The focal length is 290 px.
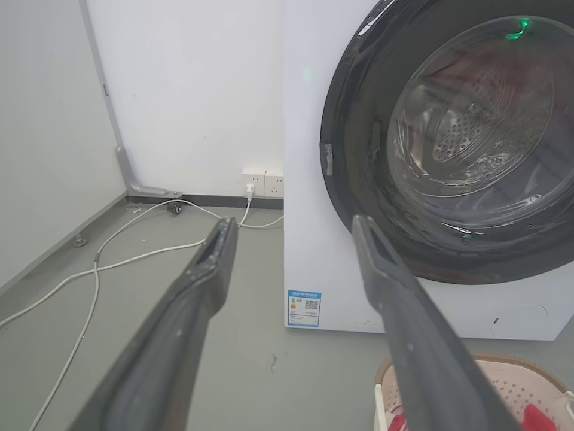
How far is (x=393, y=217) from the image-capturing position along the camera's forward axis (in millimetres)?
465

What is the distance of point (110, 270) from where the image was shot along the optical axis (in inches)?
36.81

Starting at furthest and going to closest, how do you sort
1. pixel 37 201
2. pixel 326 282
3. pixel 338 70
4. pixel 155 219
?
1. pixel 155 219
2. pixel 37 201
3. pixel 326 282
4. pixel 338 70

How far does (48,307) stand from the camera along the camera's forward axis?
80.7cm

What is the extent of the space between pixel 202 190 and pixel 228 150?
0.223 meters

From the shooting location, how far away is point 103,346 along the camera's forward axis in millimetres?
700

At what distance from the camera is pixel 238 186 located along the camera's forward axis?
1.226 meters

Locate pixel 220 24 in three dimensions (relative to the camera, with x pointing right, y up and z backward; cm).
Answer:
(-20.6, 59.6, -89.4)

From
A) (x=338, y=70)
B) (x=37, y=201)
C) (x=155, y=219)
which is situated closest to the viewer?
(x=338, y=70)

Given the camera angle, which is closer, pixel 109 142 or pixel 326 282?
pixel 326 282

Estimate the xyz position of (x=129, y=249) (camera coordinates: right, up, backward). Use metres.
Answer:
(-0.536, -0.116, -1.023)

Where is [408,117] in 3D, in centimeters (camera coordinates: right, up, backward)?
(18.1, 14.7, -42.3)

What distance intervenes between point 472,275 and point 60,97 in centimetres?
115.3

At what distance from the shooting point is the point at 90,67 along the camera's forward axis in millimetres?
960

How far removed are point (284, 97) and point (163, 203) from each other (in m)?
0.992

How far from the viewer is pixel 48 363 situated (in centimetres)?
66.4

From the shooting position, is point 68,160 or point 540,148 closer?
point 540,148

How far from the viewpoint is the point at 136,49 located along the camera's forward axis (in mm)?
960

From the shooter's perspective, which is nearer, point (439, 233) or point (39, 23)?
point (439, 233)

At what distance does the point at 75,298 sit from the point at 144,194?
1.682ft

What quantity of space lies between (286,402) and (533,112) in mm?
658

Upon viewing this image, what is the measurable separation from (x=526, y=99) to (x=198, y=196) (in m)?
1.132

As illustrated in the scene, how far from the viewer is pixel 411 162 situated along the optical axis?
46.6cm
